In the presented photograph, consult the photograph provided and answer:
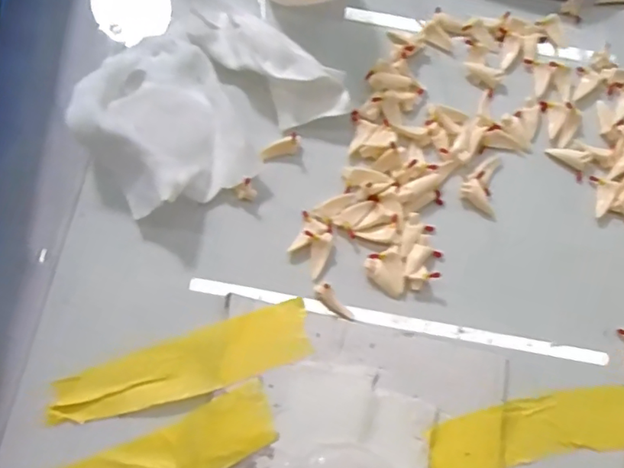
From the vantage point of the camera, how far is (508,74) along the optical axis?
8.63 inches

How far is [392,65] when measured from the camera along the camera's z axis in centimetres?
21.4

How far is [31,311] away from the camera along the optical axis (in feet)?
0.590

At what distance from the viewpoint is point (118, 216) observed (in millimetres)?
190

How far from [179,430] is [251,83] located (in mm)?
123

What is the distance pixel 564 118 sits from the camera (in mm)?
210

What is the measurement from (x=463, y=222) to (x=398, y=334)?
49mm

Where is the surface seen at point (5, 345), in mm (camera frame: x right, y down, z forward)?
(-96, 35, 173)

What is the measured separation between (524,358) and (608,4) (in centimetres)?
15.7

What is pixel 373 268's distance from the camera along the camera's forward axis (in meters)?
0.187

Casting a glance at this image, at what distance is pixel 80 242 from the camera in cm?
18.9

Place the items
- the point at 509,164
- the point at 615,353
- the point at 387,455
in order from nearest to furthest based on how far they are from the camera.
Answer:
1. the point at 387,455
2. the point at 615,353
3. the point at 509,164

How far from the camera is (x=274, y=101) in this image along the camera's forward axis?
0.202 meters

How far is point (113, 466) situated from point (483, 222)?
149 millimetres

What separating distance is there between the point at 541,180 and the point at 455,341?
7.2cm

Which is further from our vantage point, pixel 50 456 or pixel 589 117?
pixel 589 117

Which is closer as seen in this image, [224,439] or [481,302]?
[224,439]

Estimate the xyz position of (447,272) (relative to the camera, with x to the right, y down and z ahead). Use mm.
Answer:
(48, 14, 192)

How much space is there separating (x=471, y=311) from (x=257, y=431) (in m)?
0.083

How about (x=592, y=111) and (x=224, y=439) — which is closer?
(x=224, y=439)

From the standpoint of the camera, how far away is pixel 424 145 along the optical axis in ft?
0.678

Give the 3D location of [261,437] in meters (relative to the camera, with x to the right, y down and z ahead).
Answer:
(-0.016, 0.063, 0.167)

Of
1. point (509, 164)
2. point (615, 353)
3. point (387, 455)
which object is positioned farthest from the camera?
point (509, 164)
